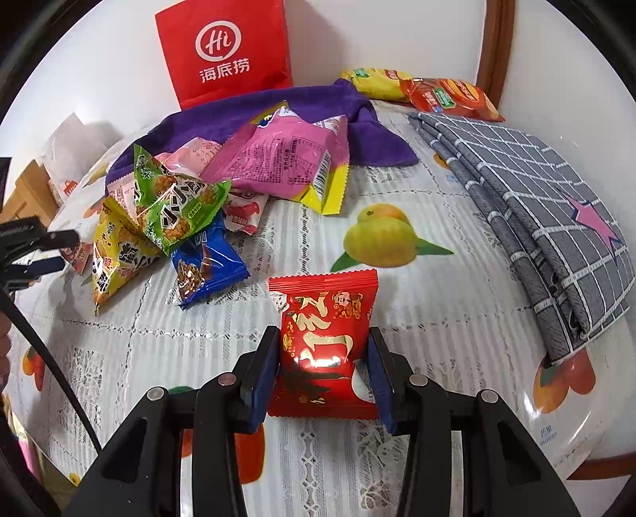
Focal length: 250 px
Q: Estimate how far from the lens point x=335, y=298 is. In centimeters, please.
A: I'd say 10.8 centimeters.
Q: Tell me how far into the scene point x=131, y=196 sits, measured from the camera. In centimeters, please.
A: That's 16.2 centimeters.
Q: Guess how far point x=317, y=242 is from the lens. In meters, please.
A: It's about 0.168 meters away.
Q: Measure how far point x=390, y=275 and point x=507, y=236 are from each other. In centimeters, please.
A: That's roughly 10.7 centimeters.
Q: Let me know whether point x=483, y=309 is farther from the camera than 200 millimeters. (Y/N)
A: N
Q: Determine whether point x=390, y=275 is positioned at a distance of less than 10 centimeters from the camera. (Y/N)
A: N
